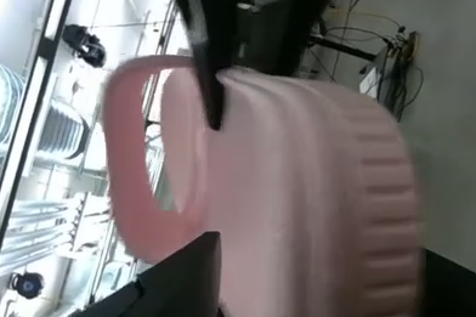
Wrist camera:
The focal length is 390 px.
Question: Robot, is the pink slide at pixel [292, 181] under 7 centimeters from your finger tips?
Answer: yes

